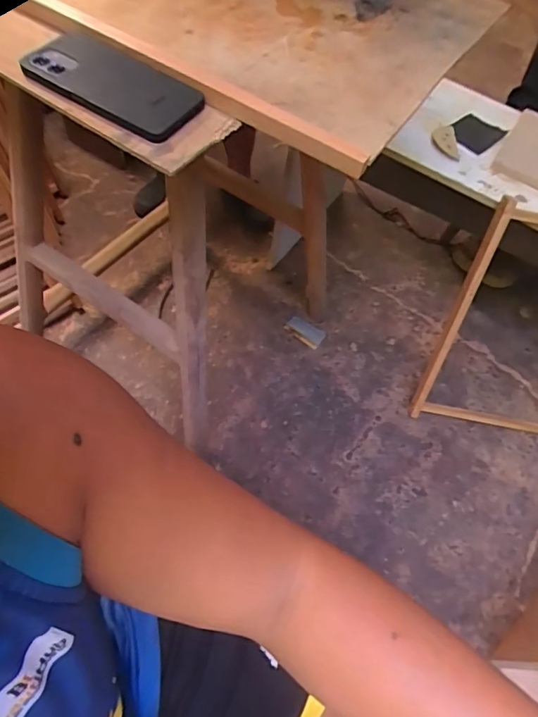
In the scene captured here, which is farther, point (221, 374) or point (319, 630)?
point (221, 374)

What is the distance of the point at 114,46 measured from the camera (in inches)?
18.41

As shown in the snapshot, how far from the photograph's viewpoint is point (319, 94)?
19.15 inches

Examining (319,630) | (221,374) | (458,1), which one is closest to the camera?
(319,630)

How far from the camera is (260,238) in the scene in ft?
5.357

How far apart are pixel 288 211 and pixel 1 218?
0.758 metres

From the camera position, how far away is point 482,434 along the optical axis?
1286mm

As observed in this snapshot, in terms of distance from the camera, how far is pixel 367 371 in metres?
1.344

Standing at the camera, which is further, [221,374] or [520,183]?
[221,374]

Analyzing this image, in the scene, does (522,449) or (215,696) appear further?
(522,449)

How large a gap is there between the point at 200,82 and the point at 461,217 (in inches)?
38.94

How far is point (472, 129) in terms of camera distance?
109.7 centimetres

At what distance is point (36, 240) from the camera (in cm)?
92.0

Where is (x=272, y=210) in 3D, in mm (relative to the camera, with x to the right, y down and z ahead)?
(9, -351, 1110)

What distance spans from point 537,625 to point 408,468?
41.3cm

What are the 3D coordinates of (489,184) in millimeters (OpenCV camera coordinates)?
(472, -372, 1006)

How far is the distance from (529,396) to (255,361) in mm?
805

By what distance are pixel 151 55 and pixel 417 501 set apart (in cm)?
108.7

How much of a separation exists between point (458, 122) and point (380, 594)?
3.586 feet

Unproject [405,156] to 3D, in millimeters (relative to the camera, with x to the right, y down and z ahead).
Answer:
(295, -437, 1011)

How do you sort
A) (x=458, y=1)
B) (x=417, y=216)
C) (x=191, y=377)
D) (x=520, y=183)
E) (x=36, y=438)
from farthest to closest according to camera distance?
(x=417, y=216) > (x=520, y=183) > (x=191, y=377) > (x=458, y=1) > (x=36, y=438)

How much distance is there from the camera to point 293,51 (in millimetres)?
516

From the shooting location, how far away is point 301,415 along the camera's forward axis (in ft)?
4.156
